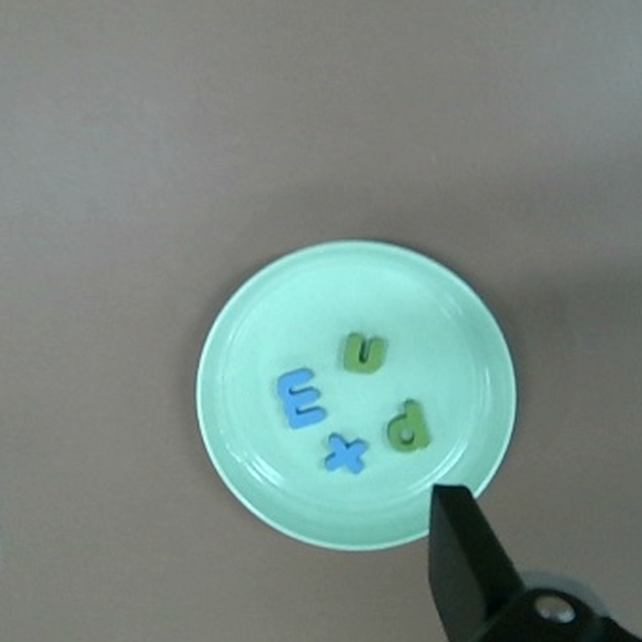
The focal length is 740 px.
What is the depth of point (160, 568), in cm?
51.2
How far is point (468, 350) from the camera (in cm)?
47.5
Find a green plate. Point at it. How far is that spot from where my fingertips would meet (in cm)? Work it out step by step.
Where the fingertips would meet: at (212, 525), depth ~ 16.4 cm
Green plate: at (331, 428), depth ~ 48.9 cm
Ahead = object depth - fingertip depth = 48.9 - 16.4 = 32.5 cm
Right of the fingertips ~ 5.9 cm
Down from the fingertips ~ 5.8 cm
Total distance = sqrt(ahead**2 + right**2 + down**2) = sqrt(32.5**2 + 5.9**2 + 5.8**2) = 33.5 cm
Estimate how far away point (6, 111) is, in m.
0.49
